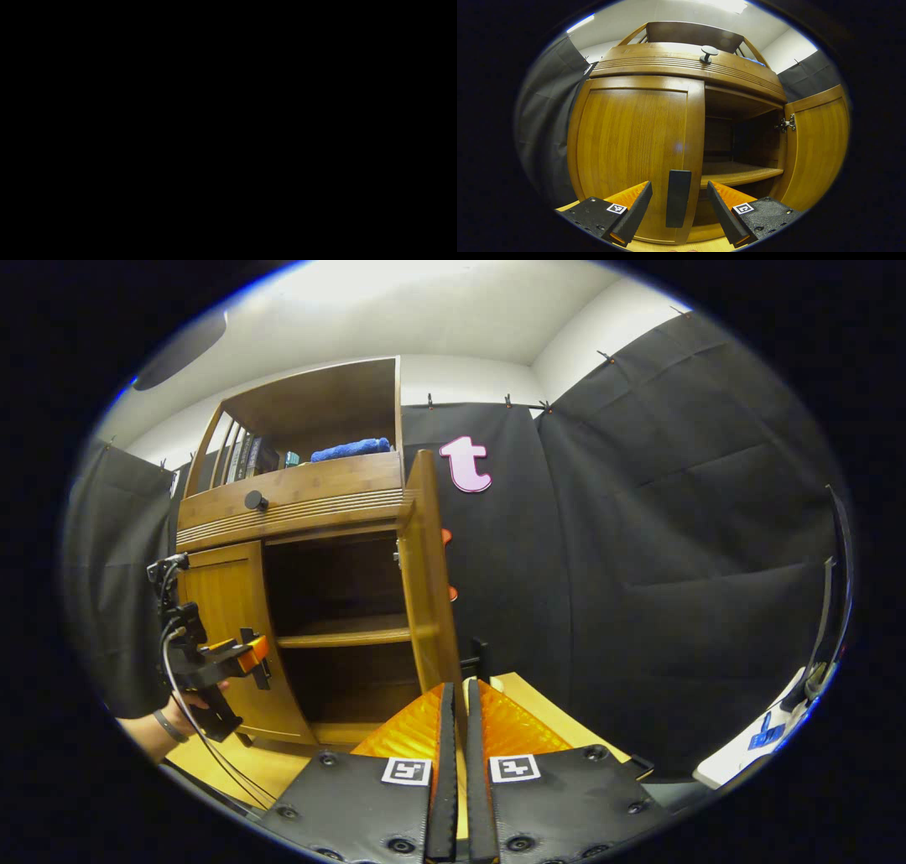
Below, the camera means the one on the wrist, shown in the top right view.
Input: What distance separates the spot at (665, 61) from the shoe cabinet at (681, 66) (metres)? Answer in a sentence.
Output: The vector from the spot at (665, 61) to the shoe cabinet at (681, 66) has a length of 0.039 meters.
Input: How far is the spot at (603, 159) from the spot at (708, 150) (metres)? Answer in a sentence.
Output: As the crow flies, the spot at (603, 159) to the spot at (708, 150) is 0.460 meters.
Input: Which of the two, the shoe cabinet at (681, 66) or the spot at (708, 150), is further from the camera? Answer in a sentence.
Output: Comparing the spot at (708, 150) and the shoe cabinet at (681, 66), the more distant object is the spot at (708, 150).
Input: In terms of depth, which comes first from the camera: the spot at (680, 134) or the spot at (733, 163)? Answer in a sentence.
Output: Of the spot at (680, 134) and the spot at (733, 163), the shallower in depth is the spot at (680, 134).
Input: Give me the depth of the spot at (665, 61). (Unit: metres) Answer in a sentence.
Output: The spot at (665, 61) appears at a camera distance of 0.200 meters.
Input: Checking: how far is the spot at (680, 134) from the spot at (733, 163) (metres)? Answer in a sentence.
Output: The spot at (680, 134) and the spot at (733, 163) are 0.384 meters apart.
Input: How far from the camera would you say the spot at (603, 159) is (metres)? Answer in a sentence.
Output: The distance from the camera to the spot at (603, 159) is 0.150 meters.
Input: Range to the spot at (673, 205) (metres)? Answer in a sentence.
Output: In camera coordinates, the spot at (673, 205) has a depth of 0.127 meters.
